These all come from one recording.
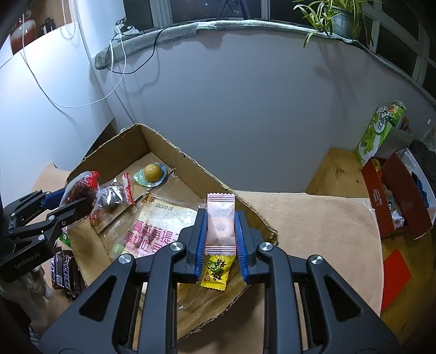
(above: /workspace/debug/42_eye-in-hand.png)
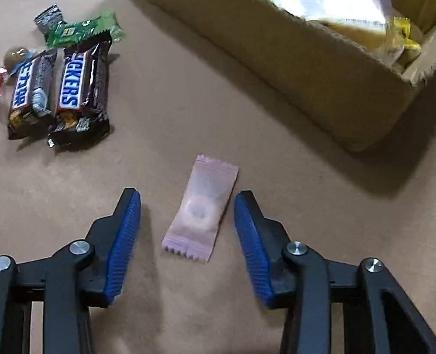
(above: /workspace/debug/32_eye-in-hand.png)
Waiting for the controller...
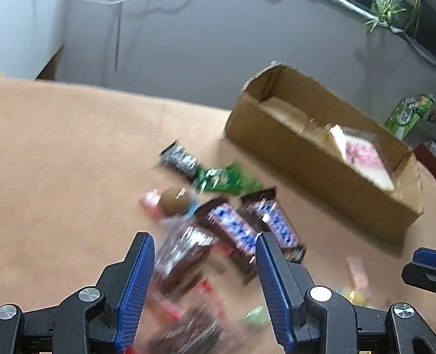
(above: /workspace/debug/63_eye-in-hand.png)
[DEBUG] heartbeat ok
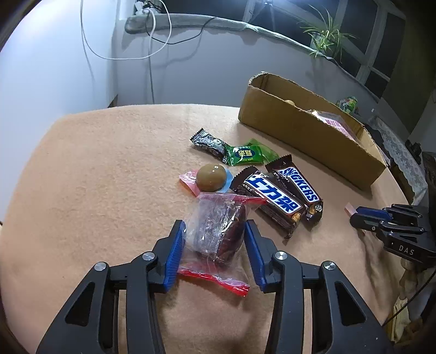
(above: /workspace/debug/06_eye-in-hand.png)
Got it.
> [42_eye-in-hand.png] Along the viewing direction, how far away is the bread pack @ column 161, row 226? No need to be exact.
The depth is 0.15 m.
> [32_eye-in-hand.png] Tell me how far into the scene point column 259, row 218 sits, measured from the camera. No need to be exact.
0.10 m from the camera.
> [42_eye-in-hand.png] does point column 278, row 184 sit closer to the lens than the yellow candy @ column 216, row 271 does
nope
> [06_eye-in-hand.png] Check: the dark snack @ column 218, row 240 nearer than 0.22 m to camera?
yep
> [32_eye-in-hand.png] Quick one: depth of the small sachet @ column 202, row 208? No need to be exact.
Depth: 0.13 m.
